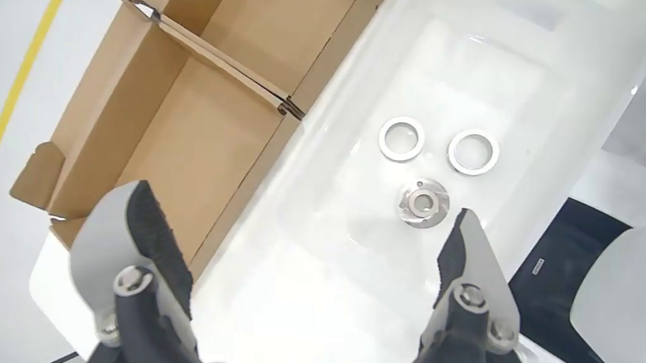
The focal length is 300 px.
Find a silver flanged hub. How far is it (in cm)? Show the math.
Pixel: (424, 202)
Edge pixels: (398, 203), (449, 203)
Size in the image = 449 - 398 = 51 px
Physical size ≈ 5.3 cm
Distance from the camera = focal length · physical size / size in the image = 300 · 5.3 / 51 = 31.2 cm
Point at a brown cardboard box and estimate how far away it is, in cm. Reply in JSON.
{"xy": [192, 99], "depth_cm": 42.1}
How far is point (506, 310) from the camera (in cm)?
8.1
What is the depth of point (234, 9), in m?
0.406
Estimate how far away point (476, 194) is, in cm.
32.0
